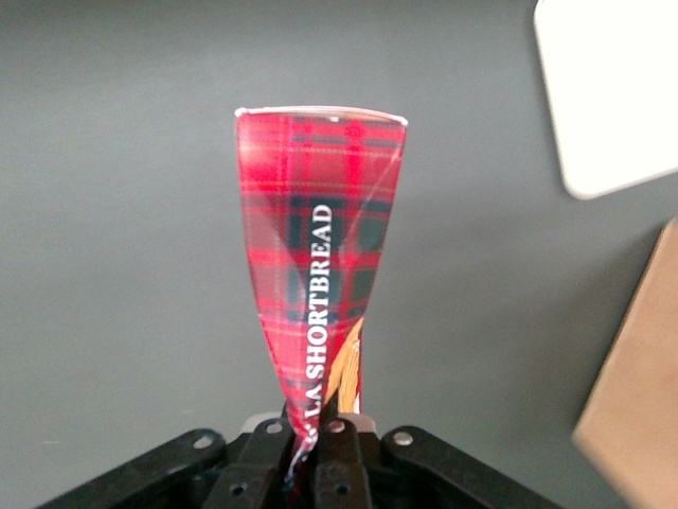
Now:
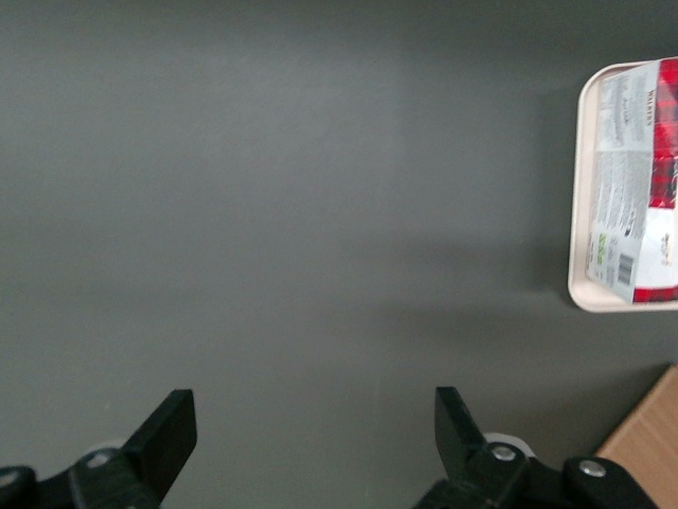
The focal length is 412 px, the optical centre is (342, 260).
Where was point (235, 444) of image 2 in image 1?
hidden
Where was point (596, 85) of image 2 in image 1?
[544, 4]
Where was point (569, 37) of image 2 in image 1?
out of view
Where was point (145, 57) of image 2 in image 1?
[148, 74]
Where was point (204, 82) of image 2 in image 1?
[208, 83]
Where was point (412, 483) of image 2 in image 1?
[475, 395]
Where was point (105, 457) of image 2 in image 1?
on the gripper
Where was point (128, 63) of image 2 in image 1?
[134, 83]
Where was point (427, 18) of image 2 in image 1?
out of view
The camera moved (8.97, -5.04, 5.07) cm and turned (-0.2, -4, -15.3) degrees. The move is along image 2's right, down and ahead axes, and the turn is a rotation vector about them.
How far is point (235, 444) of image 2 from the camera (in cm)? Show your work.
Same point in image 1: hidden, so can't triangulate
Estimated depth ≈ 58.3 cm
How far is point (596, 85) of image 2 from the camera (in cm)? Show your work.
Same point in image 1: (544, 4)
Lens distortion: small
With the camera's turn undone = (544, 4) rotated by (0.2, 4, 15.3) degrees = (646, 60)
Parallax in x = 646 − 596 = 50 px
Pixels from centre = 646 − 342 = 304 px
Depth = (focal length × move right − pixels from centre × move ahead) / parallax = (412 × 8.97 − 304 × 5.07) / 50 = (3695.64 − 1541.28) / 50 = 2154.36 / 50 = 43.1 cm
